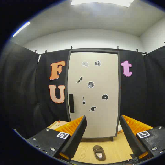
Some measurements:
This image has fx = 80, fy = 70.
The cardboard box at 58,125 vs the point at 99,78: is the first one nearer the camera? Yes or no?
No

From where this photo was taken, how far away is the tall shoe cabinet at 93,93 (inches)?
18.4 in

What's the distance to the point at 58,83 from the camera position (inches)?
44.7 in

